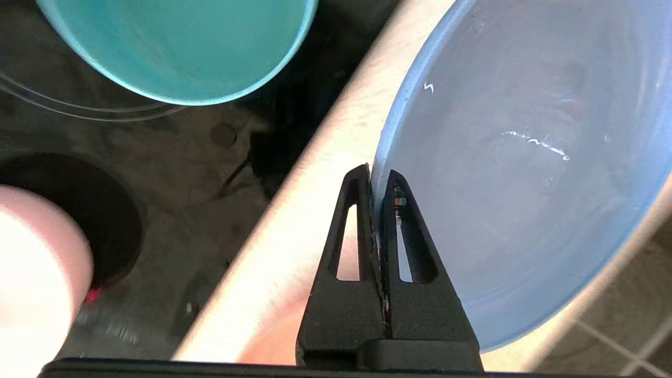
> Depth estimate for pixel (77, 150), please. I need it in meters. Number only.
0.221
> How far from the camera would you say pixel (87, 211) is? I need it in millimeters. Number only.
233
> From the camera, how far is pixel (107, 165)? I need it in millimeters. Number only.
225
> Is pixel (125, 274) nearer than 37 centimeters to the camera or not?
yes
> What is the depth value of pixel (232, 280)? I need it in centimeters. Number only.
25.9
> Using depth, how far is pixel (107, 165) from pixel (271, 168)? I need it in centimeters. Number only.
10.8
